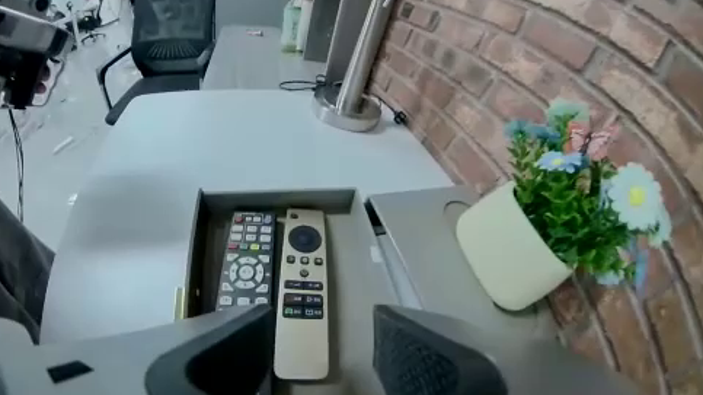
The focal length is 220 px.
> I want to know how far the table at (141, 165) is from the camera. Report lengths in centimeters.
about 26.4 cm
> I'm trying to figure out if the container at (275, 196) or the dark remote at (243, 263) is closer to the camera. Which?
the dark remote
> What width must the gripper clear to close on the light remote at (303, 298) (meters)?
about 0.042 m
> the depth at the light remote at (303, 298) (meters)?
about 0.180 m
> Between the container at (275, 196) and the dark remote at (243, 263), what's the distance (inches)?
about 3.1 in
